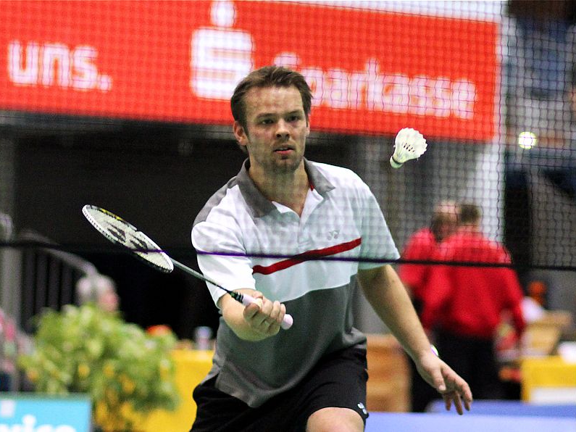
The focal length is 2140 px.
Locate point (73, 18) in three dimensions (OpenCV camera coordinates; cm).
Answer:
(-106, -98, 1062)

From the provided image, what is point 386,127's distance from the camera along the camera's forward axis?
31.3ft

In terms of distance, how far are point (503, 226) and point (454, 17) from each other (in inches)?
43.9

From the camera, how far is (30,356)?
12656 mm

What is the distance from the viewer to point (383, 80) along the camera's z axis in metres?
9.96

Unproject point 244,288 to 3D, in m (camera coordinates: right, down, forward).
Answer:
(-0.13, 0.22, 6.61)

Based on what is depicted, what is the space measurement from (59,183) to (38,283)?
8.58m

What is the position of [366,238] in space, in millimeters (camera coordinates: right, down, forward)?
(270, 79, 7375)

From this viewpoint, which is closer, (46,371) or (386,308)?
(386,308)

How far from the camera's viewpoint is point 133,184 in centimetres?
814

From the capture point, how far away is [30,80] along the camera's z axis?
34.4 feet

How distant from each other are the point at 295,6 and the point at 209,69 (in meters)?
0.83

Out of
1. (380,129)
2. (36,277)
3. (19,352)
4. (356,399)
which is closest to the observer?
(356,399)

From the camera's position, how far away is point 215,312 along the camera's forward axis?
1858 cm

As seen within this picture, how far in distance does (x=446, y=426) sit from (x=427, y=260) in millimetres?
1951

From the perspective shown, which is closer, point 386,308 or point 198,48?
point 386,308

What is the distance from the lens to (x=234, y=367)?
7.29 m

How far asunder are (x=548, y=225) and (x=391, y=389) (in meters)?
7.00

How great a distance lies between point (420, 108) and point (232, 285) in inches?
124

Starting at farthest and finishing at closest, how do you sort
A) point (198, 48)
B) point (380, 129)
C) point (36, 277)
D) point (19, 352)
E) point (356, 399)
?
point (36, 277), point (19, 352), point (198, 48), point (380, 129), point (356, 399)

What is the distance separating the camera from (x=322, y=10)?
1000cm

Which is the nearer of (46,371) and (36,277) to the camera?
(46,371)

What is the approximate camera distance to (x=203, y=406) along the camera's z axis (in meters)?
7.39
